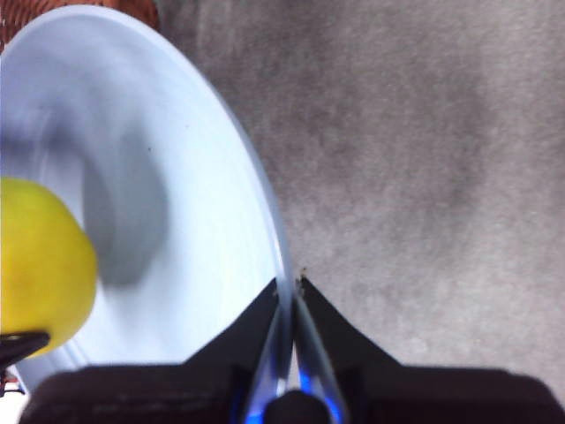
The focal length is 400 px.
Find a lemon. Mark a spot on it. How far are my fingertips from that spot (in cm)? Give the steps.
Where the fingertips would meet: pixel (292, 306), depth ~ 12.3 cm
Lemon: pixel (48, 291), depth ~ 18.0 cm
Ahead = object depth - fingertip depth = 18.0 - 12.3 = 5.7 cm
Right of the fingertips ~ -11.0 cm
Down from the fingertips ~ 0.7 cm
Straight-line distance = sqrt(ahead**2 + right**2 + down**2) = sqrt(5.7**2 + (-11.0)**2 + 0.7**2) = 12.4 cm
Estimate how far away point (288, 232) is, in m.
0.254
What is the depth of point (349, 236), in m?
0.231
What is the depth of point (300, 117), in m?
0.245
